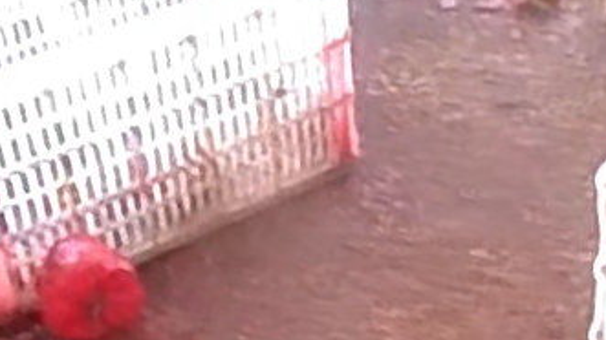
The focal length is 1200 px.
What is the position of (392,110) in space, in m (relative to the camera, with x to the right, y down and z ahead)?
(0.117, -0.078, 1.570)

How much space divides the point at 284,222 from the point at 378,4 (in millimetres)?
693

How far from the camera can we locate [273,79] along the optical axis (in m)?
1.36

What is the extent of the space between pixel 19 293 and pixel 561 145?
0.67 meters

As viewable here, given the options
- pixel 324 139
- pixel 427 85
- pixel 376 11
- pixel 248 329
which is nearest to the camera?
pixel 248 329

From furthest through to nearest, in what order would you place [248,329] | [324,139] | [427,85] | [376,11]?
1. [376,11]
2. [427,85]
3. [324,139]
4. [248,329]

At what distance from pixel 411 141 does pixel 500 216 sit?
7.01 inches

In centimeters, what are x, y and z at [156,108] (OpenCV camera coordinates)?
(-15.9, -6.7, 130.3)

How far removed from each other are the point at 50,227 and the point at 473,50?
26.83 inches

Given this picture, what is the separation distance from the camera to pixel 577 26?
1.70m

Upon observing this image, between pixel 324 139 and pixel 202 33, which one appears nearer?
pixel 202 33

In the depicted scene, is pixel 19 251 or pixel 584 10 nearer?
pixel 19 251

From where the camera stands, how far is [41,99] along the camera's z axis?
1.22 meters

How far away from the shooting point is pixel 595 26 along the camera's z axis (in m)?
1.71

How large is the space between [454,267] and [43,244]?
0.44m

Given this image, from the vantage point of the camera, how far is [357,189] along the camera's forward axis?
56.29 inches

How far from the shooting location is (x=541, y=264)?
1.31 metres

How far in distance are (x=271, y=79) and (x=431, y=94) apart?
1.049 ft

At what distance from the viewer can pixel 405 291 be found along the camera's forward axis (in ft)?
4.16

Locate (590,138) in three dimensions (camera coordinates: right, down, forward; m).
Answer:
(0.351, -0.039, 1.472)

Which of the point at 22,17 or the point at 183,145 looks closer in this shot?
the point at 183,145

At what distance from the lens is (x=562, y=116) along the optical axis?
1.52 meters

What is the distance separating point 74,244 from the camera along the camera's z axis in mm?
1249
